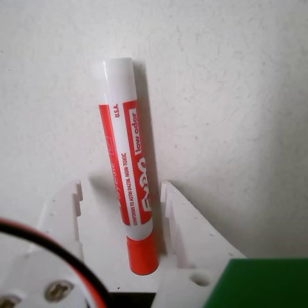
Query: What's the spatial distance between the red marker at <129, 166> and point <281, 249>? Tell me briefly.
Result: Around 3.9 inches.
Query: Point <251, 48> or point <281, 249>: which one is farther away from the camera? Answer in a sentence.
Result: Point <281, 249> is further away.
Query: I want to know how far point <304, 222> is from the camera. Tell me briefly.
Result: About 4.7 inches.
Query: Between point <304, 222> and point <64, 117>, what's the distance? Tell me briefly.
Result: About 5.5 inches.
Query: Report the point-to-point distance between point <285, 22> and point <129, 273>. Tell me briefly.
Result: Around 6.5 inches, point to point.
